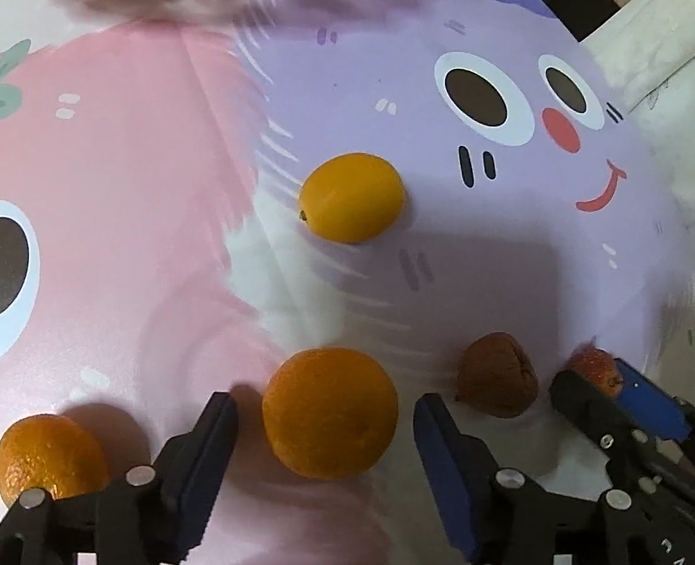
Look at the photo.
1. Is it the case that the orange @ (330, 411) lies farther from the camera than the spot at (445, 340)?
No
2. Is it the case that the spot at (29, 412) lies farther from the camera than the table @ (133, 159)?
No
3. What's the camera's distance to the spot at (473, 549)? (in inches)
It's about 2.4 inches away.
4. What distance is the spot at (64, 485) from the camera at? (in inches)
Around 3.0 inches.
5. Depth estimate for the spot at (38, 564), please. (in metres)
Around 0.038 metres.
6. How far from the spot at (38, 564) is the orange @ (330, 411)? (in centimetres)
It comes to 8.1 centimetres.
